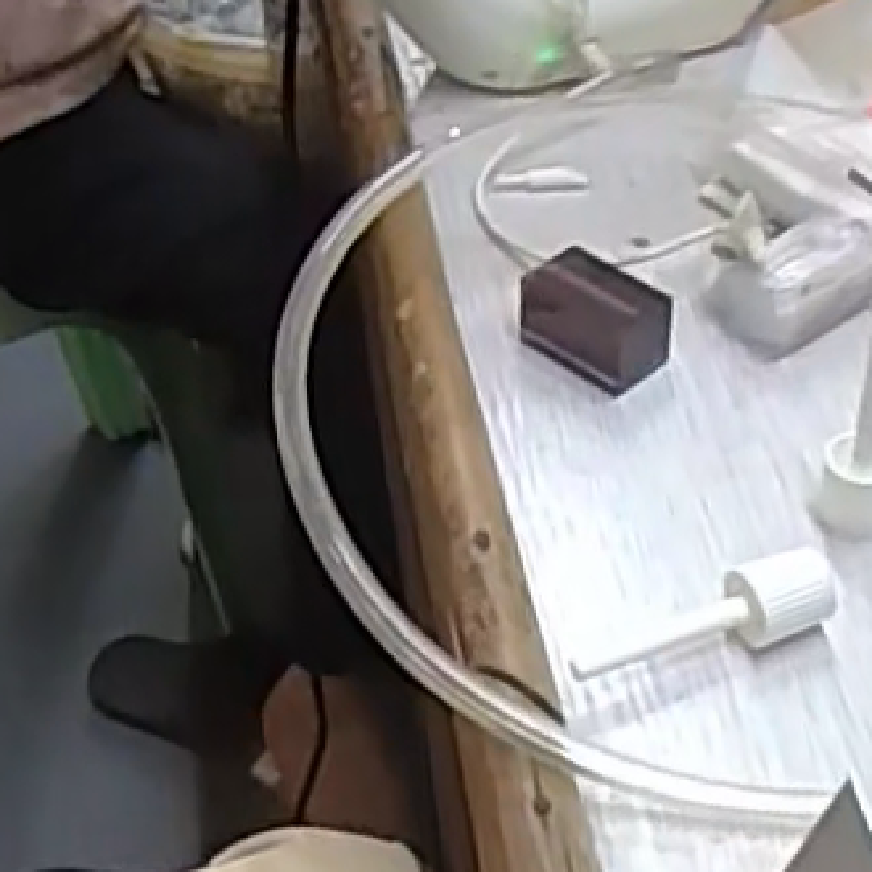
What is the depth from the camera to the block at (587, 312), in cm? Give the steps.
Opposite edges: (522, 275), (667, 362)
True size across the view ≈ 4.8 cm
Apparent size = √((667 - 522)² + (362 - 275)²) = 169 px
Focal length ≈ 1520 px
Depth = focal length × true size / apparent size = 1520 × 4.8 / 169 = 43.2 cm
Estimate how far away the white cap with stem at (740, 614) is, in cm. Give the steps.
Opposite edges: (575, 679), (829, 563)
True size across the view ≈ 6.4 cm
Apparent size = √((829 - 575)² + (679 - 563)²) = 279 px
Depth = focal length × true size / apparent size = 1520 × 6.4 / 279 = 34.9 cm
